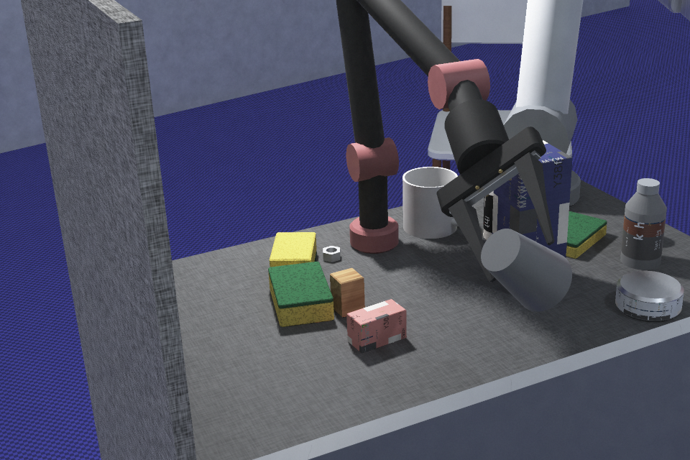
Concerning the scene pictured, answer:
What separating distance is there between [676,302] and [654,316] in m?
0.03

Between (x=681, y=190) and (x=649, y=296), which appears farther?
(x=681, y=190)

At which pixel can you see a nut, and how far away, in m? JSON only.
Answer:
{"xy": [331, 254], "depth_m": 1.465}

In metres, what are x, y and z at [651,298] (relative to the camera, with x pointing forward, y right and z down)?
(1.270, 0.393, 0.088)

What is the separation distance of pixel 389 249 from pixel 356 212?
90.04 inches

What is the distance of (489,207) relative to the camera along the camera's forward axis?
1493 millimetres

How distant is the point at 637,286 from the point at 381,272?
1.177 ft

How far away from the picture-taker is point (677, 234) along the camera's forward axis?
151.3cm

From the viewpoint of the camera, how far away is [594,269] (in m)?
1.42

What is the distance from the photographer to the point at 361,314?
4.086 feet

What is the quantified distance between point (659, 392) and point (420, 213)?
0.67 metres

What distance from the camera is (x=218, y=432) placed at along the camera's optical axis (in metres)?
1.10

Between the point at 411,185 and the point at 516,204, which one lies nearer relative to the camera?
the point at 516,204

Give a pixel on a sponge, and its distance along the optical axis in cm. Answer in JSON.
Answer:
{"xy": [300, 294], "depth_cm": 131.5}

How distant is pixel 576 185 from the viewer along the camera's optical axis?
1.61 m

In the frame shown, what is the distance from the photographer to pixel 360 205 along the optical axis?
4.871ft

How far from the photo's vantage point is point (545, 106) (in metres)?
1.55

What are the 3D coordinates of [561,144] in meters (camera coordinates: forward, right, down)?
(1.553, 0.340, -0.134)

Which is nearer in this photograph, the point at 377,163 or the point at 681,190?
the point at 377,163
